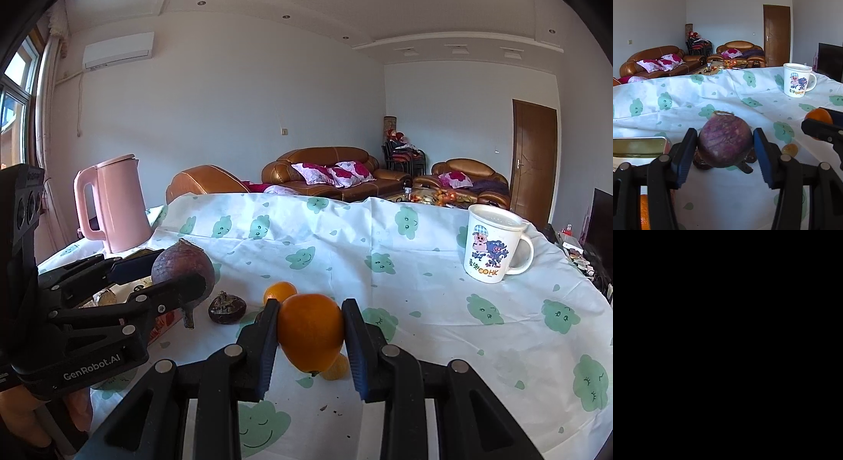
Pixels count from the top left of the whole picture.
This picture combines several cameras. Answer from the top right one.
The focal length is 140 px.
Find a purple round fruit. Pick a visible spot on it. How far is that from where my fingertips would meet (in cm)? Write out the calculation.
Where the fingertips would meet: pixel (724, 132), depth ~ 13.1 cm
Purple round fruit: pixel (725, 143), depth ~ 9.9 cm
Forward = object depth - fingertip depth = 9.9 - 13.1 = -3.2 cm
Right of the fingertips ~ 0.1 cm
Down from the fingertips ~ 0.0 cm
Total distance = sqrt(forward**2 + right**2 + down**2) = sqrt((-3.2)**2 + 0.1**2 + 0.0**2) = 3.2 cm
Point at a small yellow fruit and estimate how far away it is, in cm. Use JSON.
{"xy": [790, 149], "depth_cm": 19.1}
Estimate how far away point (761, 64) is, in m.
3.268
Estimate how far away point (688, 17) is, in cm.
417.3
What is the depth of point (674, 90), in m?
0.398
